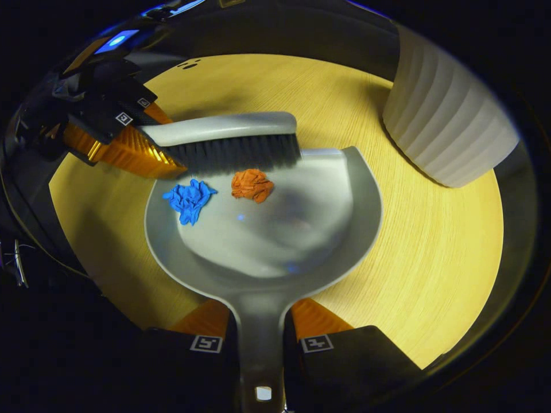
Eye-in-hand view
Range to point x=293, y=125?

13.7cm

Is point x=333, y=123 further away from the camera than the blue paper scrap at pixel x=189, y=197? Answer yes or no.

yes

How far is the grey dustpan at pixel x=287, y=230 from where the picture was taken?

15.3cm

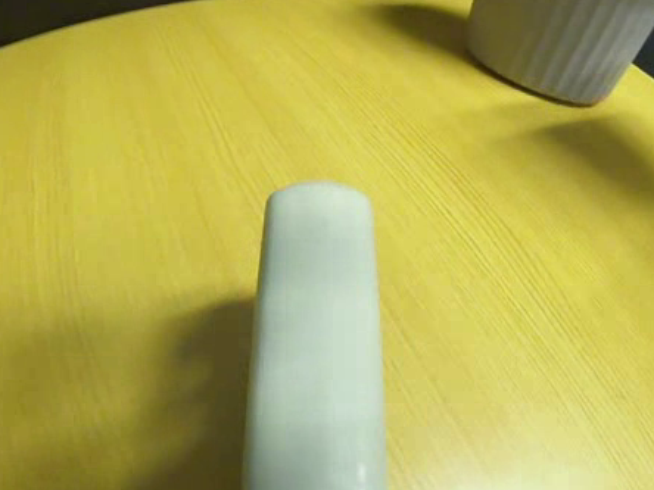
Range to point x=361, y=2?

52.9cm

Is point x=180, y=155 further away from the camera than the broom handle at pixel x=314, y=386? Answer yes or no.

yes

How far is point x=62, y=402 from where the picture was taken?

18.0cm

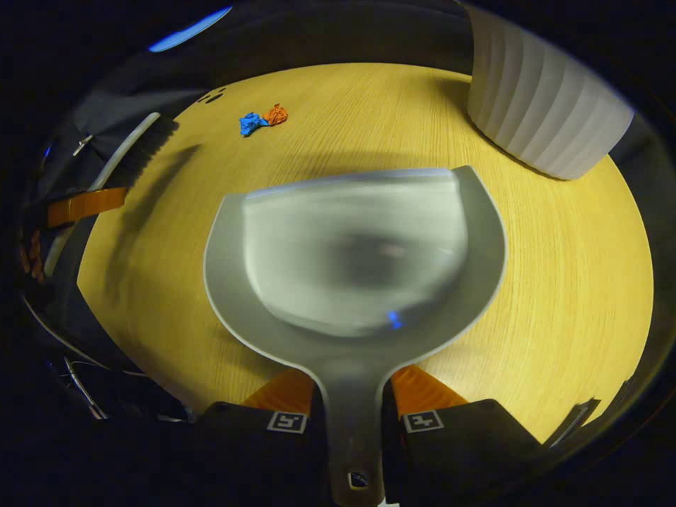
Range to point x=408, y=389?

8.7cm

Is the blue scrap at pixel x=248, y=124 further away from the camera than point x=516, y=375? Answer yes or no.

yes

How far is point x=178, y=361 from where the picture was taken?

15.1cm

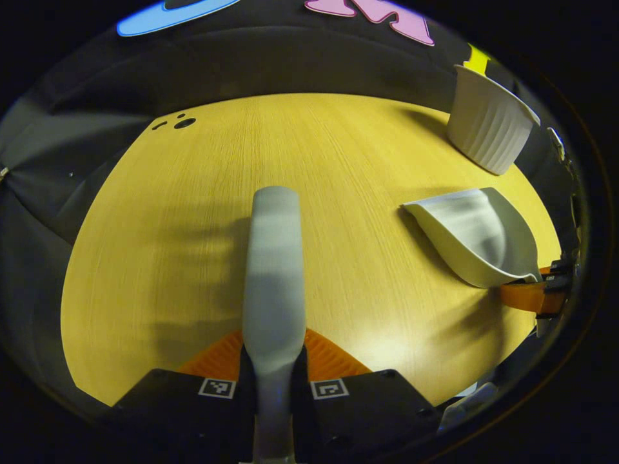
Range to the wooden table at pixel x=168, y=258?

16.9cm

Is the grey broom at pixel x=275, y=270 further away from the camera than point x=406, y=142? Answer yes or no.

no

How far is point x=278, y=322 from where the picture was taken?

9.9cm

